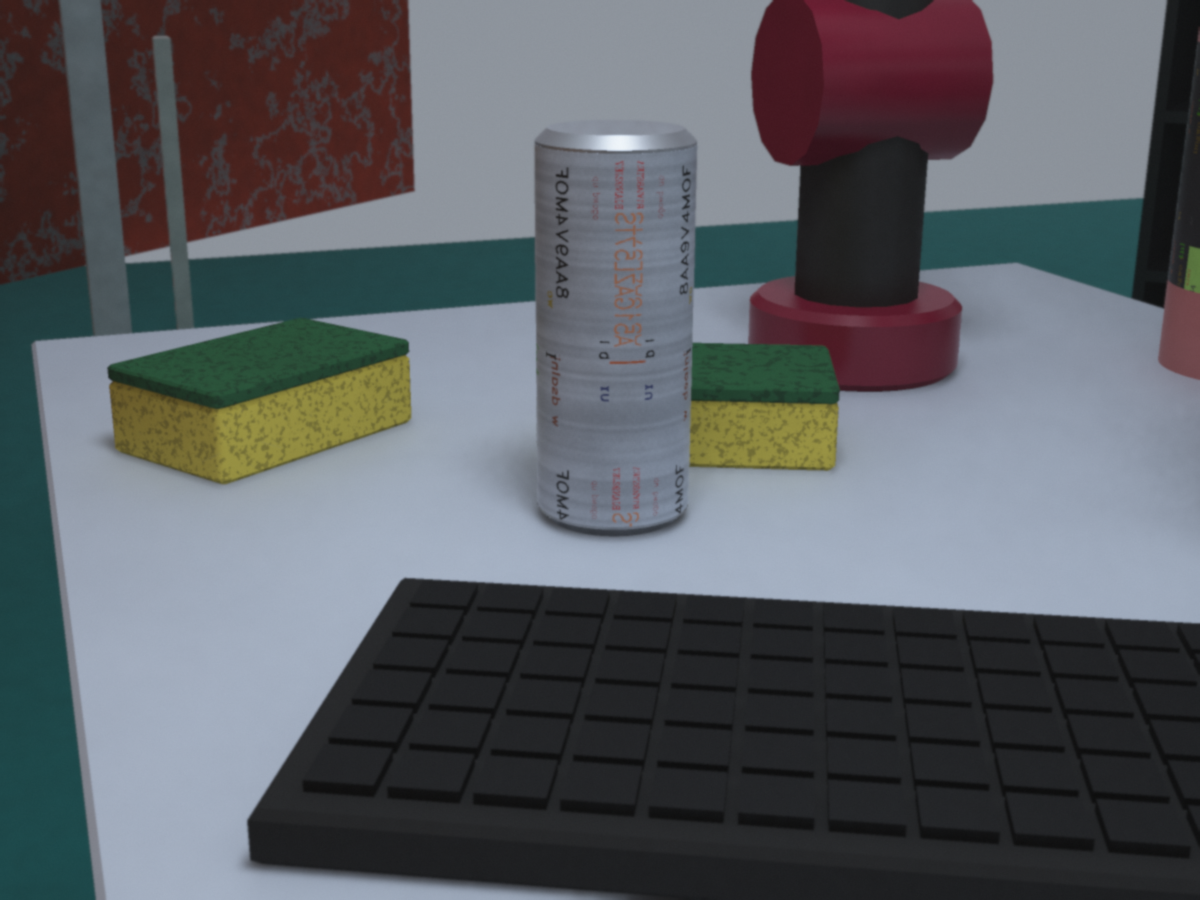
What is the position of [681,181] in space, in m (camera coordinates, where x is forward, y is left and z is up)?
(0.482, -0.026, 0.085)

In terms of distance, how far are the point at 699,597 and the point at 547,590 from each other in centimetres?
4.5

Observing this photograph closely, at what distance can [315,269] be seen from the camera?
15.057 feet

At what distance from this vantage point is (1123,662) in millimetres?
389

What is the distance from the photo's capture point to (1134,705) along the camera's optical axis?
0.372 m

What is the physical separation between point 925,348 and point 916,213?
0.062 metres

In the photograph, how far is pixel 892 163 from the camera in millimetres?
667

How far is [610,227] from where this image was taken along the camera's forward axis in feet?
1.563

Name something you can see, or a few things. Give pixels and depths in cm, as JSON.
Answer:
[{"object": "sponge", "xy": [259, 397], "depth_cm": 56.4}]

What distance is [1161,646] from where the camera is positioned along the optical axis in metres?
0.396

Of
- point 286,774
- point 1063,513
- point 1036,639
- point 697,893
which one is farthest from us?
point 1063,513

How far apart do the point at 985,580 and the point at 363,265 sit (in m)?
4.299

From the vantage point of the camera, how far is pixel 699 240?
5073mm

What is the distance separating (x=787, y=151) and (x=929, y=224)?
4.883 metres

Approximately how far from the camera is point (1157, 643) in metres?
0.398

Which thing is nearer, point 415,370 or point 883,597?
point 883,597

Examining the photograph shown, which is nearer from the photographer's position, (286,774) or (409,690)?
(286,774)

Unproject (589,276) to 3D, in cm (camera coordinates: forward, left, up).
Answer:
(48.3, 0.3, 5.5)
